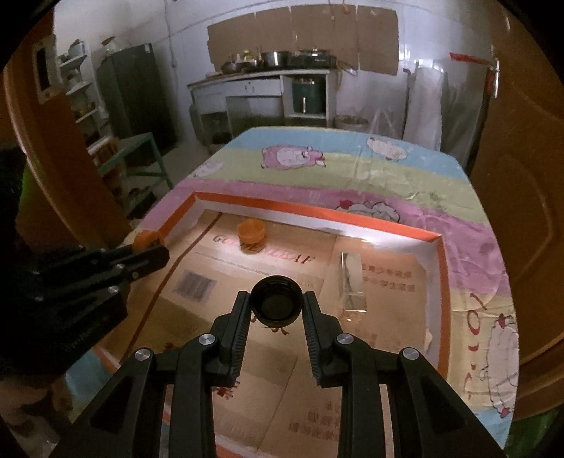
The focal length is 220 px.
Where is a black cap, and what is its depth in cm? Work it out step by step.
Pixel: (277, 305)
Opposite edges: (277, 275), (277, 328)
Span in pixels = 328 - 275 = 53 px
Physical span ~ 3.2 cm
Distance from the camera = focal length * physical span / span in pixels = 220 * 3.2 / 53 = 13.3 cm
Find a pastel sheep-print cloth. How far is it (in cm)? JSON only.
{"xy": [353, 159], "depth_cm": 35.0}
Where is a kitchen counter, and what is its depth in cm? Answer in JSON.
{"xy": [264, 81], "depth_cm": 125.2}
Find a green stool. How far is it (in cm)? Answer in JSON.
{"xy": [136, 141], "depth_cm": 111.6}
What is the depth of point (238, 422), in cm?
11.8
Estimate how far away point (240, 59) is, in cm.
149.9
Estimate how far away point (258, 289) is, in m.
0.125
